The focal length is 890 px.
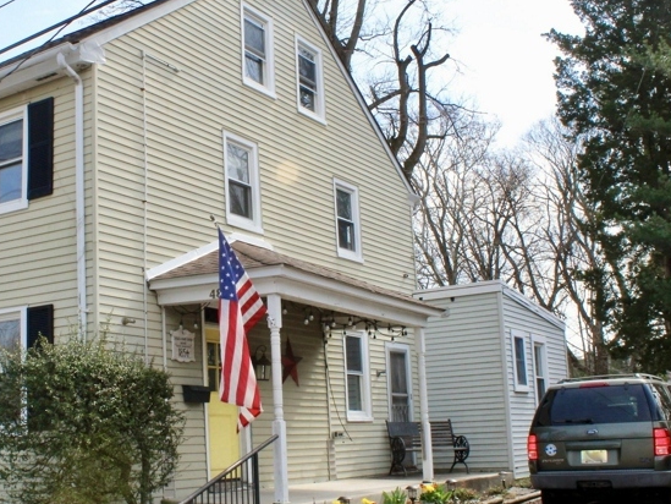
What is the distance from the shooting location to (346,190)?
16.3 m

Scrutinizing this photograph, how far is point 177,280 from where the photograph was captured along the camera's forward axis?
10.9 meters

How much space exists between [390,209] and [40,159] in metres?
8.03

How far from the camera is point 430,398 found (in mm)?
17917

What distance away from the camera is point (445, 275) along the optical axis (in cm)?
3784

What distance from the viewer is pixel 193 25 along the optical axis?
1307cm

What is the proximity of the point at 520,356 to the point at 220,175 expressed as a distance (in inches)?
327

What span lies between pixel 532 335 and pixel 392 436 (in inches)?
189

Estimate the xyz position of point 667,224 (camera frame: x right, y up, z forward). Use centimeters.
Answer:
(839, 69, 2284)

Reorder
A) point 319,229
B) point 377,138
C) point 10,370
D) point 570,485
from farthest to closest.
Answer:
1. point 377,138
2. point 319,229
3. point 570,485
4. point 10,370

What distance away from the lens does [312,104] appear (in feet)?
52.3

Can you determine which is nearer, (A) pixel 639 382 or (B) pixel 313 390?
(A) pixel 639 382

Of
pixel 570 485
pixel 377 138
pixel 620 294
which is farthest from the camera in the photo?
pixel 620 294

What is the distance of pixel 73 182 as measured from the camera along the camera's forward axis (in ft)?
35.4

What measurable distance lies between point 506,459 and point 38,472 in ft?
34.7

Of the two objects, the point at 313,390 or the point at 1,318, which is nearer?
the point at 1,318

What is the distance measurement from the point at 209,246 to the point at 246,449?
2831mm

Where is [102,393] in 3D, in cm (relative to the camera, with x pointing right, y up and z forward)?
(-233, -141, 874)

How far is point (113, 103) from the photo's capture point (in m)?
11.2

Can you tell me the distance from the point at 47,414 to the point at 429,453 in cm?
616

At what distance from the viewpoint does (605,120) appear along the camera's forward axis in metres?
28.4

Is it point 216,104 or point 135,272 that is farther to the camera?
point 216,104

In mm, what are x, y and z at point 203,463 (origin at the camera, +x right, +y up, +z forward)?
(-1679, -2682, 11181)
